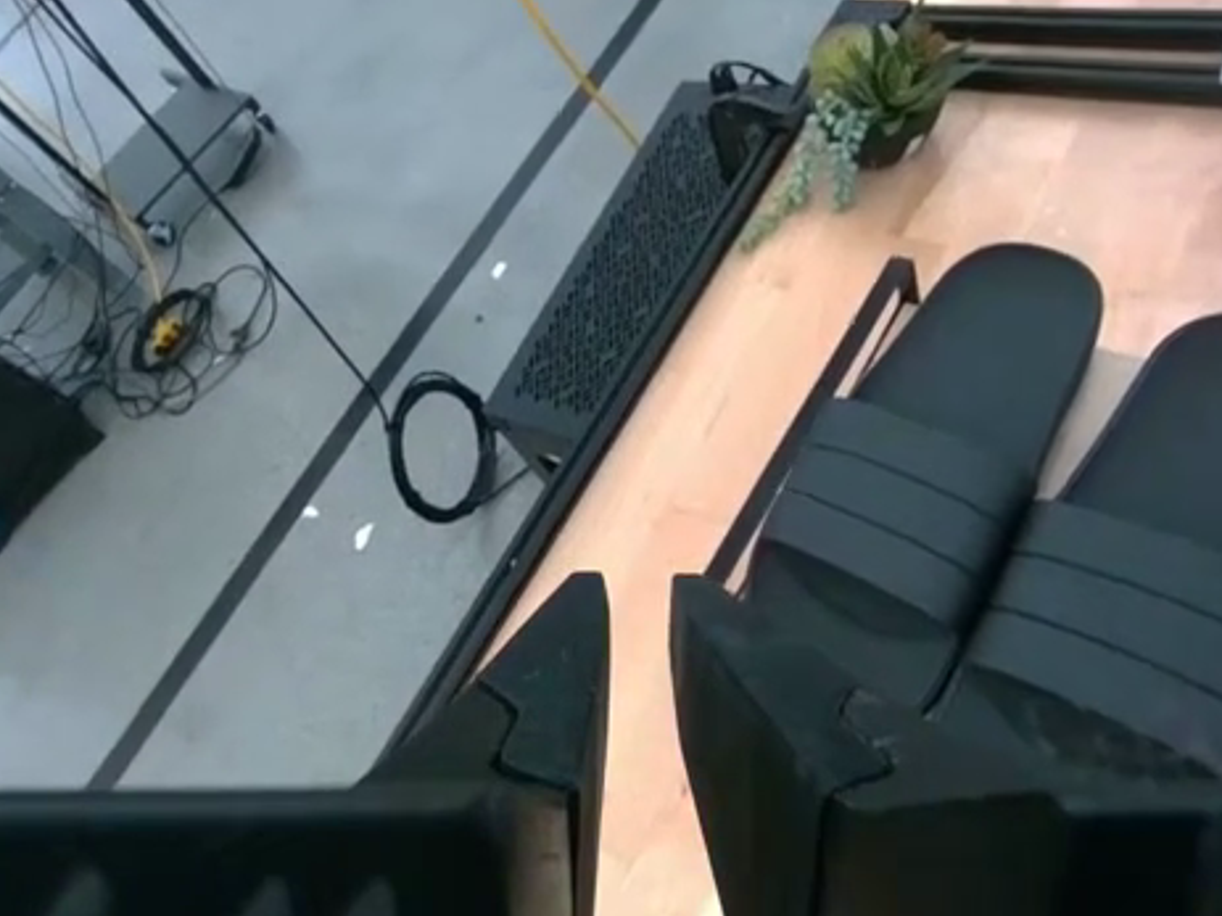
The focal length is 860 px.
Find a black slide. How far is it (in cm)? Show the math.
Position in the image: (909, 489)
Edge pixels: (828, 407), (1028, 501)
Apparent size = sqrt((1028 - 828)^2 + (501 - 407)^2) = 221 px
Physical size ≈ 8.5 cm
Depth = focal length * physical size / apparent size = 860 * 8.5 / 221 = 33.1 cm
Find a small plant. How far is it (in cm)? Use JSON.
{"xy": [885, 69], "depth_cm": 60.5}
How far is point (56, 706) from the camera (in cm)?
187.4
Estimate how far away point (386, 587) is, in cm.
170.6
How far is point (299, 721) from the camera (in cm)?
163.1
